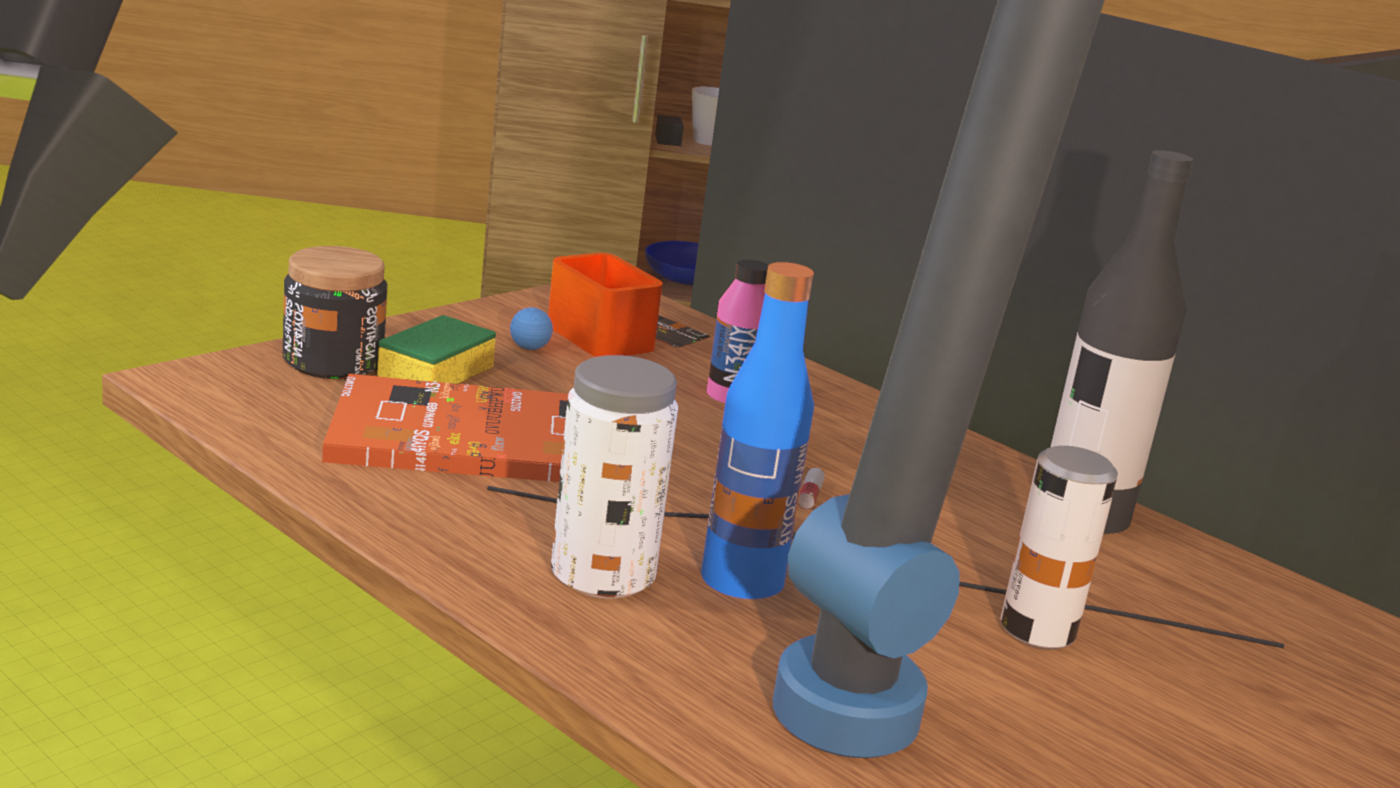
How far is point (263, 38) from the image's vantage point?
12.537 feet

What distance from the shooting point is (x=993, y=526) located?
1.229 meters

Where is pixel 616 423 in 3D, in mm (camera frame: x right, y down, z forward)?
(-54, 19, 994)

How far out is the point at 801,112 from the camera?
166.3 cm

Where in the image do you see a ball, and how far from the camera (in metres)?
[531, 328], 1.426 metres

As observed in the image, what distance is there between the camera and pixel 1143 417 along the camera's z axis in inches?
47.47

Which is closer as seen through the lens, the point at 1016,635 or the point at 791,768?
the point at 791,768

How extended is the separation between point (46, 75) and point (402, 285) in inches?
118.49

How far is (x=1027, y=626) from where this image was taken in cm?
105.5

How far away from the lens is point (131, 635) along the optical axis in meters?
2.094

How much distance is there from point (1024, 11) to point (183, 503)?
1.955 meters

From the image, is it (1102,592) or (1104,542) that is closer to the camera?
(1102,592)

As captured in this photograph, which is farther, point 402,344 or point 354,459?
point 402,344

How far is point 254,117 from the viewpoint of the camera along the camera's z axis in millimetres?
3897

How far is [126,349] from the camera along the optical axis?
297.3 cm

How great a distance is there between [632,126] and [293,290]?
1415 millimetres

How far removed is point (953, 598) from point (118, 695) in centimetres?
140.7

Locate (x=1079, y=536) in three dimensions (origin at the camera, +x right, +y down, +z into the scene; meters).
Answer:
(0.251, 0.094, 1.024)
